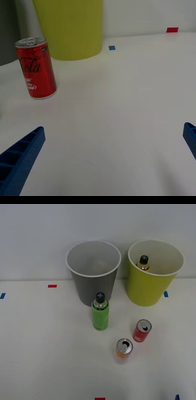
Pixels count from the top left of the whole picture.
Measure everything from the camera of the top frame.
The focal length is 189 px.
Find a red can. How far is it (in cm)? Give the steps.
Position in the image: (36, 68)
Edge pixels: (29, 38), (44, 98)
Span in pixels = √((44 − 29)² + (98 − 38)²) = 62 px
Physical span ≈ 11.4 cm
Depth = focal length × physical span / span in pixels = 189 × 11.4 / 62 = 34.8 cm
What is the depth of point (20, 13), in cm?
58.5
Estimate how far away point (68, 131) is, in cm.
27.8
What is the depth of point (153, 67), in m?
0.45
